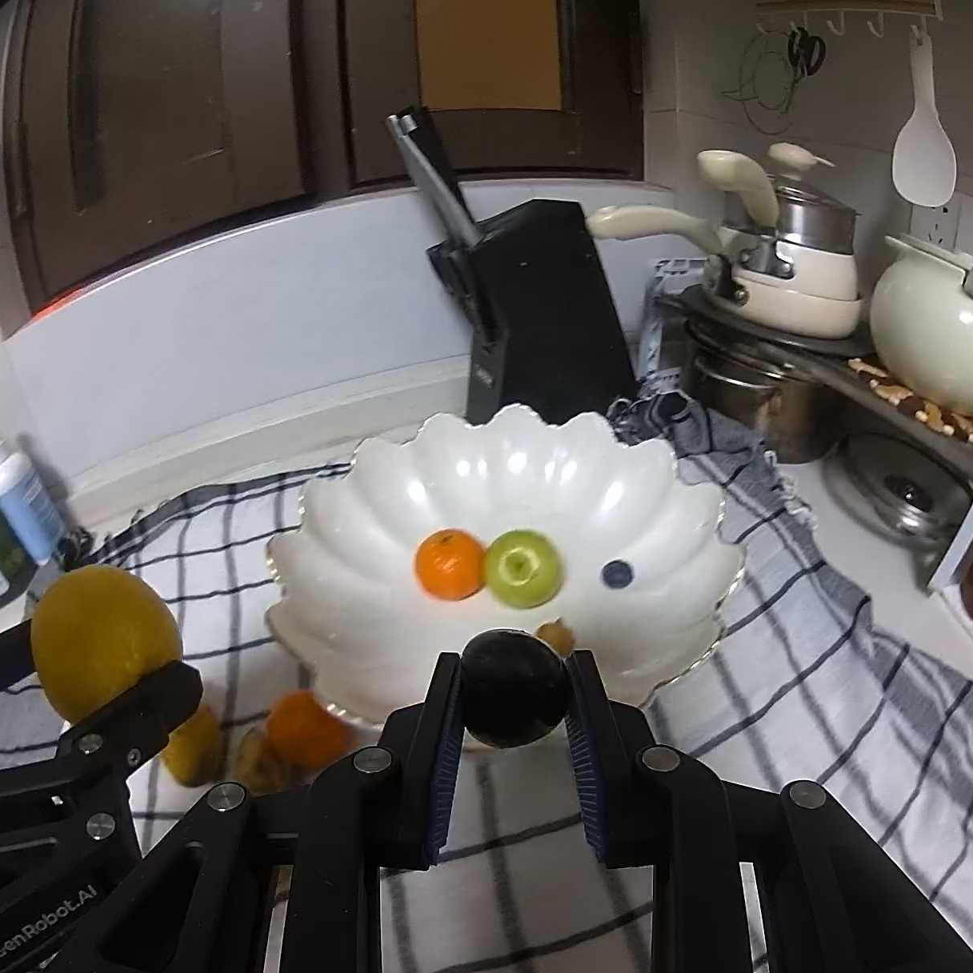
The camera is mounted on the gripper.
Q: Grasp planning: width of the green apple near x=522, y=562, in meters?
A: I'd put it at 0.048 m.
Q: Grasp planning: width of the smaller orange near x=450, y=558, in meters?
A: I'd put it at 0.044 m.
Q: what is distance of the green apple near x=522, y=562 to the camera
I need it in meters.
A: Estimated at 0.297 m.
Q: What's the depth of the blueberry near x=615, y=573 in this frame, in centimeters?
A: 32.7 cm, roughly.
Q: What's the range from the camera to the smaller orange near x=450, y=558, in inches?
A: Depth: 12.3 in.
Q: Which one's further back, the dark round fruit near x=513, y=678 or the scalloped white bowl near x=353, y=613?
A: The scalloped white bowl is deeper.
